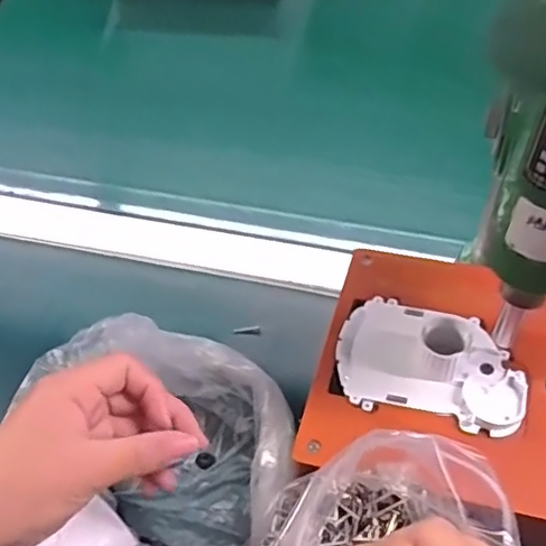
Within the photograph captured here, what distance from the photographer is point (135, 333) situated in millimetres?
398

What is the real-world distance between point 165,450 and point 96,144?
60.5 cm

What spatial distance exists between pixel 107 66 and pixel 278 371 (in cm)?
55.5

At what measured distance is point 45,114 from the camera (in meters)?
0.795

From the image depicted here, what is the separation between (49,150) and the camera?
79.9 cm

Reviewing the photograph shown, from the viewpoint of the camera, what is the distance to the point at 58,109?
0.805 m

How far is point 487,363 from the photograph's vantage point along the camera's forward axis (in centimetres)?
35.3

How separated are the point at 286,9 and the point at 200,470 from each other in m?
0.562

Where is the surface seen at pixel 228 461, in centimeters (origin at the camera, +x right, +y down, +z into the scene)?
(-2.8, 12.1, 40.4)

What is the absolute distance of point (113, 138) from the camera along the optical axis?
846 millimetres

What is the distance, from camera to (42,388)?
0.300m

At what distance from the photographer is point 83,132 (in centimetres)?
82.4

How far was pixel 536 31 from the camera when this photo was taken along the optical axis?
0.207 meters

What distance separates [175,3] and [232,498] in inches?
23.66

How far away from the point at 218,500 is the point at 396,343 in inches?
5.71

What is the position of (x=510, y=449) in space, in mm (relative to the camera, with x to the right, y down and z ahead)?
(122, 91, 321)

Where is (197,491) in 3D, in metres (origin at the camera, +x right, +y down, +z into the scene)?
(-0.046, 0.137, 0.393)
